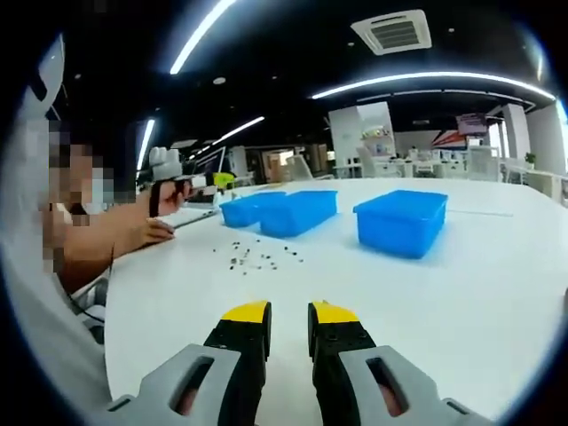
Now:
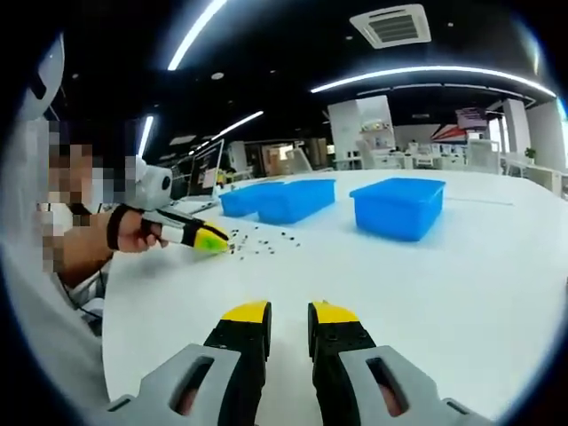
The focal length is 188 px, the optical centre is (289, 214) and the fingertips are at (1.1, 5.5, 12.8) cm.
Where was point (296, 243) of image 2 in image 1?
[299, 259]
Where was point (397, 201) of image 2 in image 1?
[400, 216]
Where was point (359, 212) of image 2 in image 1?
[362, 228]
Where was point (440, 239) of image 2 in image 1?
[443, 255]
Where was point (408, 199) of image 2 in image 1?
[411, 214]
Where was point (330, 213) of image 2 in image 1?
[332, 225]
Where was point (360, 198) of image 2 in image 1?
[364, 213]
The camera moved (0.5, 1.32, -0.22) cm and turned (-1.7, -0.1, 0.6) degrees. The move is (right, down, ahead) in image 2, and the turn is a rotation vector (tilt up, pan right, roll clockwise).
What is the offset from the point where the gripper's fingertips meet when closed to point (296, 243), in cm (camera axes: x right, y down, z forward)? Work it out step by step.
Match in image 1: (299, 259)
Lens distortion: small
With the camera's turn undone = (299, 259) rotated by (1.7, 0.1, -0.6) degrees = (300, 253)
Parallax in y = 253 - 243 = 10 px
Pixels from centre = 253 - 214 = 39 px
Depth = (focal length * move down - pixels from centre * move ahead) / parallax = (188 * 1.32 - 39 * (-0.22)) / 10 = (248.16 - (-8.58)) / 10 = 256.74 / 10 = 25.7 cm
Right of the camera = (x - centre x) * depth / focal length = (296 - 289) * 25.7 / 188 = 1.0 cm
Down from the camera = (y - centre y) * depth / focal length = (243 - 214) * 25.7 / 188 = 4.0 cm
Offset = (right, down, depth) - fingertips = (1.0, 4.0, 25.7) - (1.1, 5.5, 12.8) = (-0.1, -1.5, 12.9) cm
Would closing now pinch that exact spot? no
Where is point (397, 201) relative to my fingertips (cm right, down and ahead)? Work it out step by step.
Match in image 1: (400, 216)
Lens distortion: too large to triangulate
Estimated depth ≈ 20.3 cm
Right of the camera ≈ 13.2 cm
Down from the camera ≈ -1.6 cm
Offset = (right, down, depth) - fingertips = (13.2, -1.6, 20.3) - (1.1, 5.5, 12.8) = (12.1, -7.1, 7.5) cm
Would closing now pinch that exact spot? no
